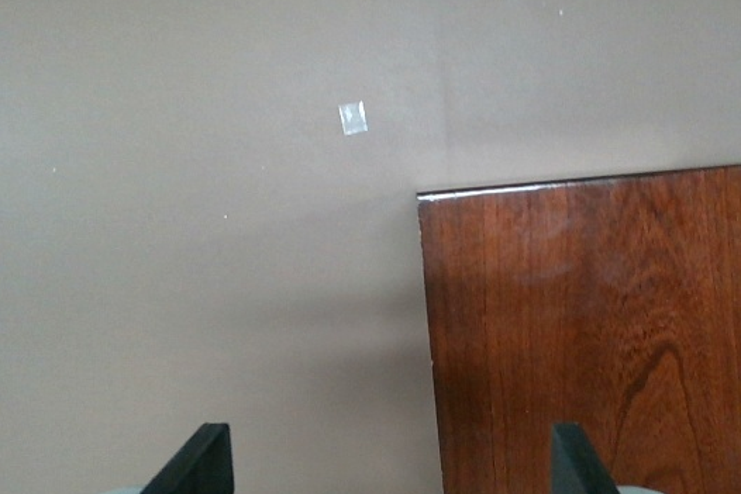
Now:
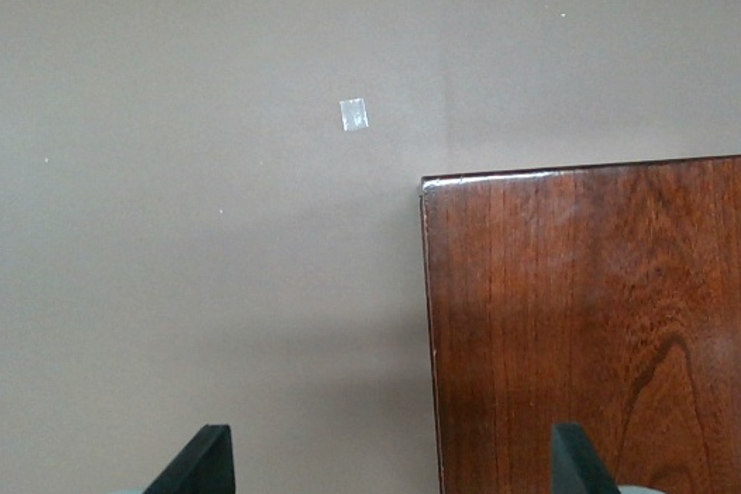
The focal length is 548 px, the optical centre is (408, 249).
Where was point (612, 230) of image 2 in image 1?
[604, 241]
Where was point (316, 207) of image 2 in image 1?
[318, 211]
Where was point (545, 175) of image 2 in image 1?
[538, 188]
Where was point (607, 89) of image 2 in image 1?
[606, 87]
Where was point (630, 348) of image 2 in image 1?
[623, 356]
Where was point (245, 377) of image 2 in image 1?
[254, 377]
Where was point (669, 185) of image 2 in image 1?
[662, 196]
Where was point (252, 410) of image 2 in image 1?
[261, 408]
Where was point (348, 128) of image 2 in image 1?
[348, 132]
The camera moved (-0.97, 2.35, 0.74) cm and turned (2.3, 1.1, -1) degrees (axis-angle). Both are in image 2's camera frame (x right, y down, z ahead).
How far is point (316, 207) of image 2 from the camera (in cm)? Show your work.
In image 1: (318, 211)
Lens distortion: small
Without the rotation = (318, 211) rotated by (-2.3, -1.1, 1) degrees = (308, 231)
Disparity in y = 231 - 207 = 24 px
Pixels from centre = 231 - 249 = -18 px
Depth = (focal length × move down - pixels from centre × move ahead) / disparity = (548 × 2.35 - (-18) × 0.74) / 24 = (1287.8 - (-13.32)) / 24 = 1301.12 / 24 = 54.2 cm
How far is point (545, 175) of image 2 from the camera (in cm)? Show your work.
In image 1: (538, 188)
Lens distortion: small
Without the rotation = (538, 188) rotated by (-2.3, -1.1, 1) degrees = (527, 213)
Disparity in y = 213 - 175 = 38 px
Pixels from centre = 213 - 249 = -36 px
Depth = (focal length × move down - pixels from centre × move ahead) / disparity = (548 × 2.35 - (-36) × 0.74) / 38 = (1287.8 - (-26.64)) / 38 = 1314.44 / 38 = 34.6 cm
